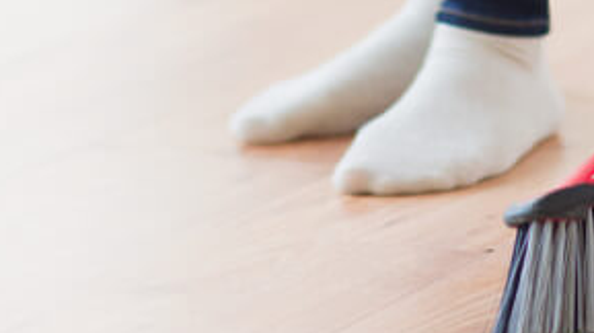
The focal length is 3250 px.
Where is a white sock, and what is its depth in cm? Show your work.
Pixel: (457, 118)
Edges: (340, 192), (543, 62)
Apparent span = √((543 − 340)² + (192 − 62)²) = 241 px
Real span ≈ 18.4 cm
Depth = focal length × real span ÷ apparent span = 3250 × 18.4 ÷ 241 = 248.1 cm
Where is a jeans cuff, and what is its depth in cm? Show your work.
Pixel: (494, 23)
Edges: (436, 17), (549, 29)
Apparent span = √((549 − 436)² + (29 − 17)²) = 114 px
Real span ≈ 8.7 cm
Depth = focal length × real span ÷ apparent span = 3250 × 8.7 ÷ 114 = 248.0 cm
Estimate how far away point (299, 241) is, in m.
2.35
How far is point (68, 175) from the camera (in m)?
2.50
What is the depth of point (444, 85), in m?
2.48
